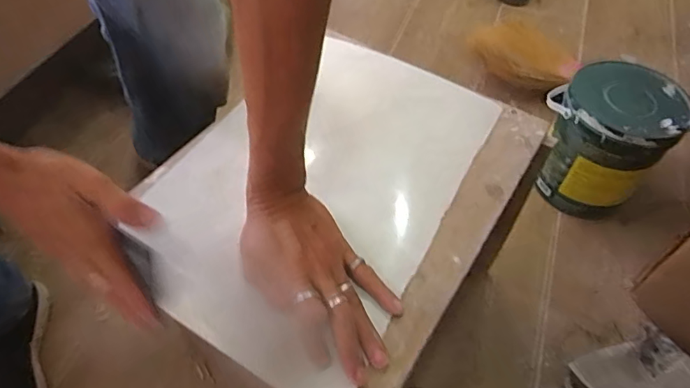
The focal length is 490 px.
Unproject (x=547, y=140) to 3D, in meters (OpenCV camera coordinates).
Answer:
(0.226, -0.061, 0.563)

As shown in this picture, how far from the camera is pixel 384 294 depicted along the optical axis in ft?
1.338

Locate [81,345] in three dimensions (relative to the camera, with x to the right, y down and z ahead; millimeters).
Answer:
(-370, 211, 686)

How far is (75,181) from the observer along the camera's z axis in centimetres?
38.3

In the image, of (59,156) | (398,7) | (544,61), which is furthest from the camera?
(398,7)

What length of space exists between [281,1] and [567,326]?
682 millimetres

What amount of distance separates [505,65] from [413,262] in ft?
2.381

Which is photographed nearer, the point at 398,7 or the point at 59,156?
the point at 59,156

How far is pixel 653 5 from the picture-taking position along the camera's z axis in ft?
4.369

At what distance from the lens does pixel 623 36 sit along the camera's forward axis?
1202 mm

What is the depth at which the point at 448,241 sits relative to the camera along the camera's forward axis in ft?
1.496

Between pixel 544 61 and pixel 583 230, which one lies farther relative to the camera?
pixel 544 61

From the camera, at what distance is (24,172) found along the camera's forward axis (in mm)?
365

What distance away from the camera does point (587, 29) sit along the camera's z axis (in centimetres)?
126.1

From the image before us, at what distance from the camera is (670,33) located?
47.93 inches

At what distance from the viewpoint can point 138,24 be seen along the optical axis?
47.0cm

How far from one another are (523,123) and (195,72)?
1.213ft

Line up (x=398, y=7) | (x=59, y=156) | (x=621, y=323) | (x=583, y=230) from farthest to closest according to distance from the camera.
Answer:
1. (x=398, y=7)
2. (x=583, y=230)
3. (x=621, y=323)
4. (x=59, y=156)

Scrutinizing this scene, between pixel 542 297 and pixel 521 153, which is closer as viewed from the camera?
pixel 521 153

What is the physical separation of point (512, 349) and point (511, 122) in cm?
36.6

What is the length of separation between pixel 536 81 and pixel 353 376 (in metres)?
0.791

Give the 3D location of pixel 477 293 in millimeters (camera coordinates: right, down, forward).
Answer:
(205, 154, 784)

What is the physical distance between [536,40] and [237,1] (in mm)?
1005
